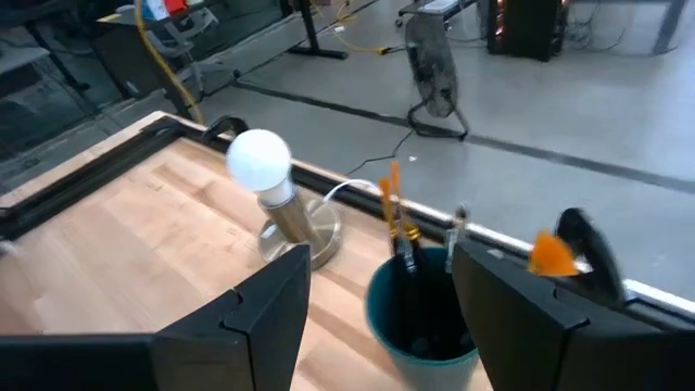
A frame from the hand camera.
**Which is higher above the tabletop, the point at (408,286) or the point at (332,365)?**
The point at (408,286) is higher.

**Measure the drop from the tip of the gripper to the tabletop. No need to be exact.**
I'd estimate 22cm.

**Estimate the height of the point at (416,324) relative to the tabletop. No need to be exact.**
Its height is 7cm.

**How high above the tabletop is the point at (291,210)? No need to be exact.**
It's 7cm up.

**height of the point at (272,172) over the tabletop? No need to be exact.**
It's 12cm up.

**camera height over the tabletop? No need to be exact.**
The camera is at 30cm.

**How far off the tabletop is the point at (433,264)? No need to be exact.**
Its height is 10cm.

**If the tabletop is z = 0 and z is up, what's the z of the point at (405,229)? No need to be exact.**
Its height is 13cm.

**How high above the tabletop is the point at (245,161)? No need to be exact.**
It's 14cm up.

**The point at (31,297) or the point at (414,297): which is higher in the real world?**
It's the point at (414,297).

